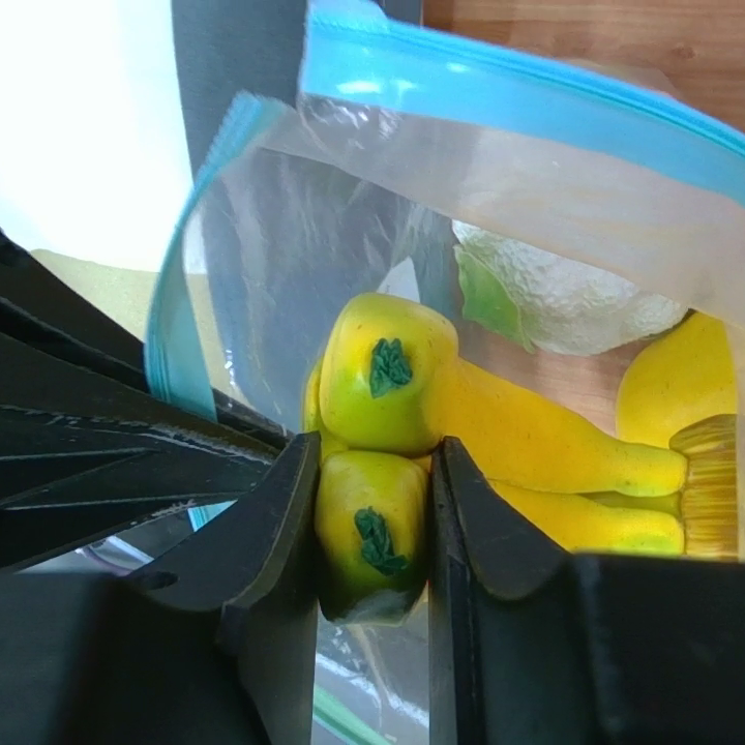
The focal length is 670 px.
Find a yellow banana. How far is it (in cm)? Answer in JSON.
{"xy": [369, 537], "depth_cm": 10.8}
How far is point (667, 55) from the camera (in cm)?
29.5
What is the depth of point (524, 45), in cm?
32.8
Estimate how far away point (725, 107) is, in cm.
28.8
